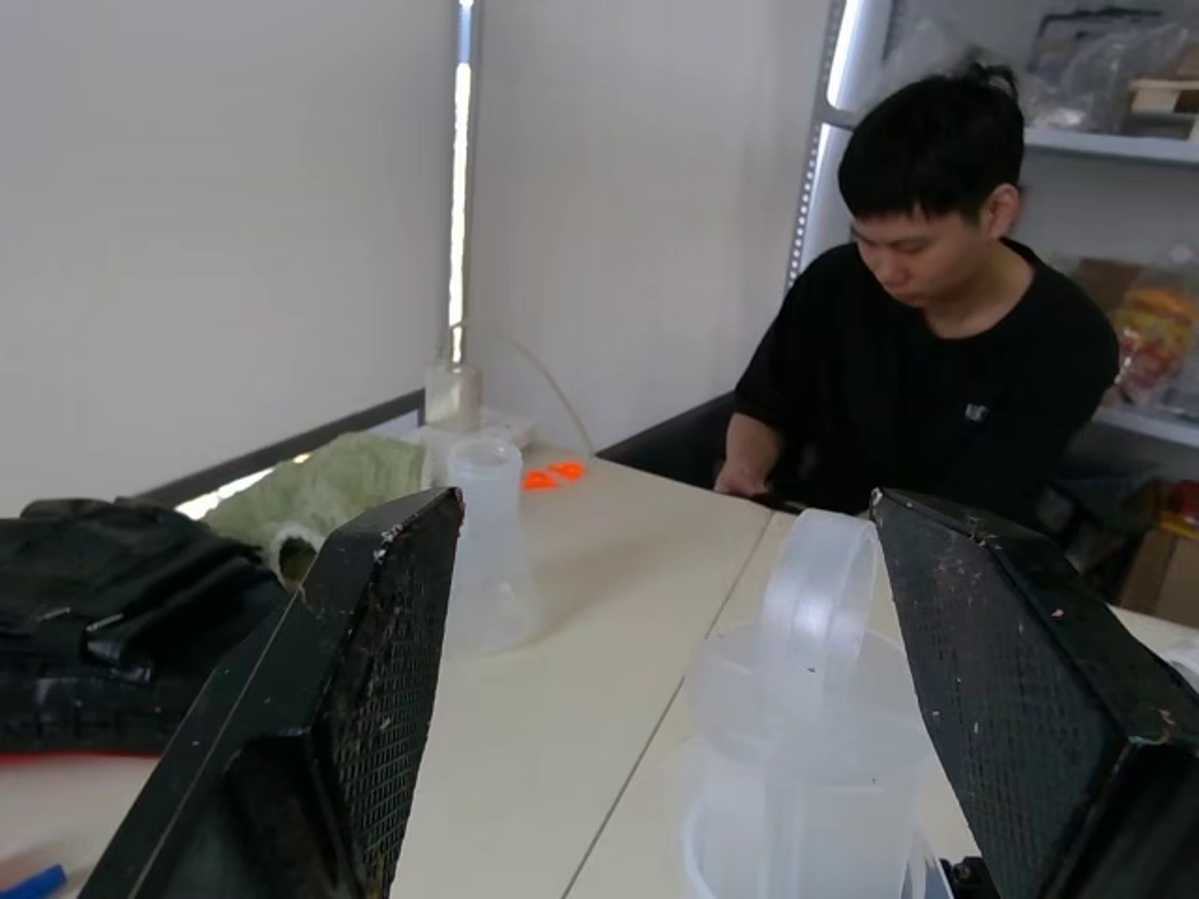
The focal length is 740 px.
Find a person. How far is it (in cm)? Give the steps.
Pixel: (939, 356)
Edge pixels: (817, 258), (1106, 391)
Span in pixels = sqrt((1106 - 817)^2 + (391 - 258)^2) = 318 px
Actual span ≈ 39.7 cm
Distance = focal length * actual span / span in pixels = 740 * 39.7 / 318 = 92.4 cm
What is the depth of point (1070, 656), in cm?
6.4
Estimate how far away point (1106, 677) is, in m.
0.06
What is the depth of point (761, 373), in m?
1.11
